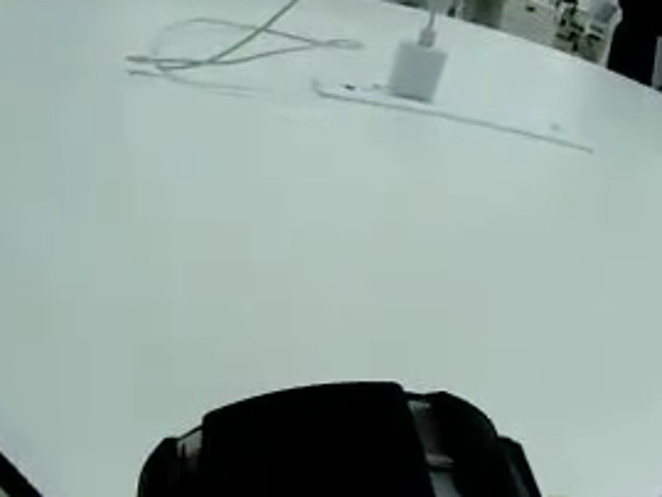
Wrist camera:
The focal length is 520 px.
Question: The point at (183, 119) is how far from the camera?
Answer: about 35.0 centimetres

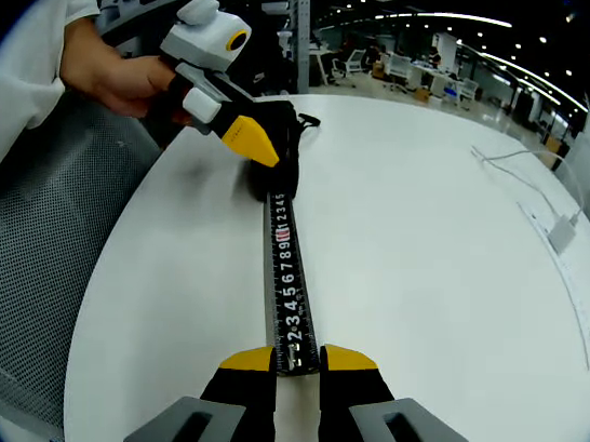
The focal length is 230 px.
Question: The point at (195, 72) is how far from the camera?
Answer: about 15.1 centimetres

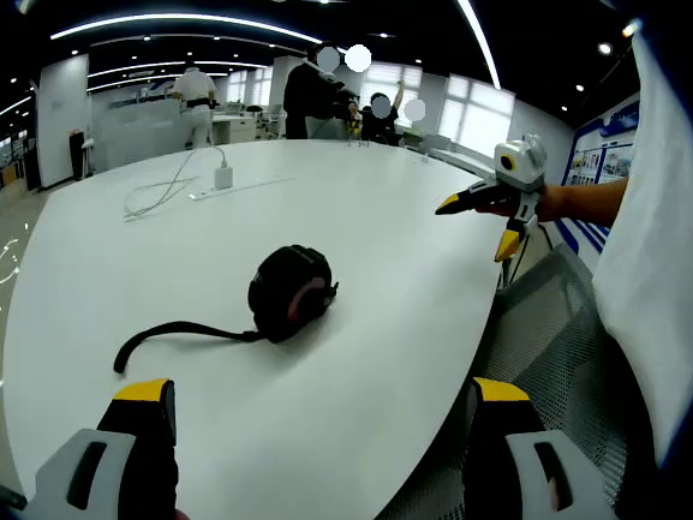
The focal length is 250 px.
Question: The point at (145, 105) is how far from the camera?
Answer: about 67.8 centimetres

